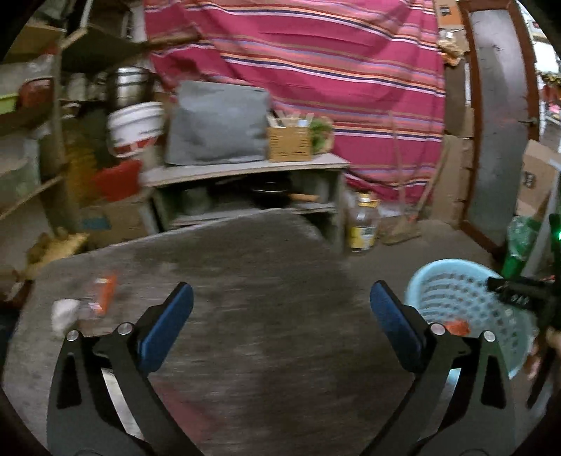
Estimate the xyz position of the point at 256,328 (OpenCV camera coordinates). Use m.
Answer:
(-0.029, 0.125, 0.238)

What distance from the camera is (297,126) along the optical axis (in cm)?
73.8

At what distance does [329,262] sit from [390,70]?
4.165ft

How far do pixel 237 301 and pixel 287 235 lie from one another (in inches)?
6.82

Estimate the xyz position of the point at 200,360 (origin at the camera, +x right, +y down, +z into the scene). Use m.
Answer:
(-0.090, 0.153, 0.196)

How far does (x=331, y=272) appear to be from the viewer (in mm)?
316

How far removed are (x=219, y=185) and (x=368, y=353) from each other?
2.966 feet

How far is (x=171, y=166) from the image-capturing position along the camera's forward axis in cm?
89.1

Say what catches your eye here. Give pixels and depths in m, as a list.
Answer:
- grey table [245,280]: 0.314 m
- orange packet [105,293]: 0.224 m

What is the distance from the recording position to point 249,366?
0.631 feet

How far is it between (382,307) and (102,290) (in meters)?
0.344

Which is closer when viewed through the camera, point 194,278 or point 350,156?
point 194,278

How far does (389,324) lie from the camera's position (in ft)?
0.272

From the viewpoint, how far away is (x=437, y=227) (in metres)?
1.319

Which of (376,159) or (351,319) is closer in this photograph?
(351,319)

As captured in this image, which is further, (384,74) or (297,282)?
(384,74)

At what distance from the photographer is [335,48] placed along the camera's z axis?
0.852m

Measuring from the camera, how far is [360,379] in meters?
0.164
